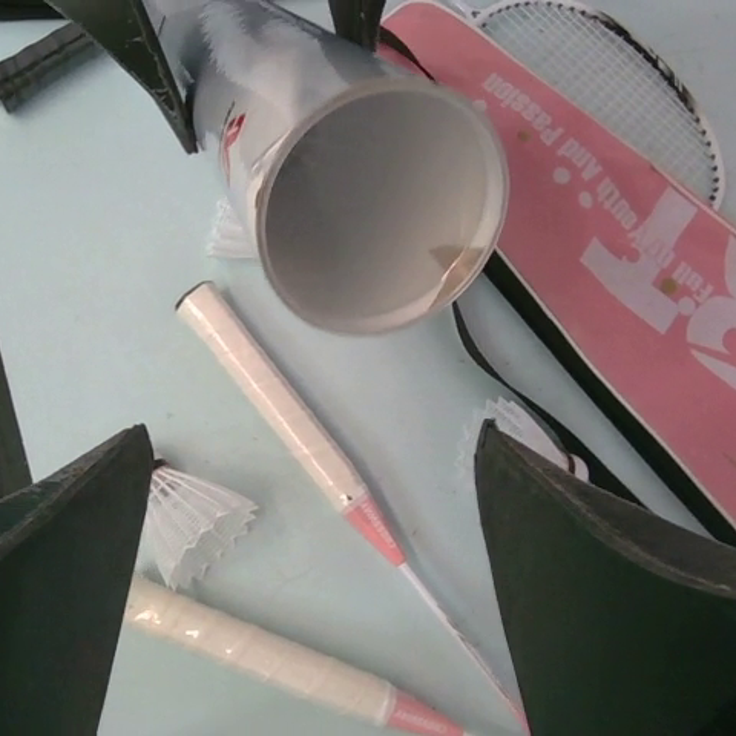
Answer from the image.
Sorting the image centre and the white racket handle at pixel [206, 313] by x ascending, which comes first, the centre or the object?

the object

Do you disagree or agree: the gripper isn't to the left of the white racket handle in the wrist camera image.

agree

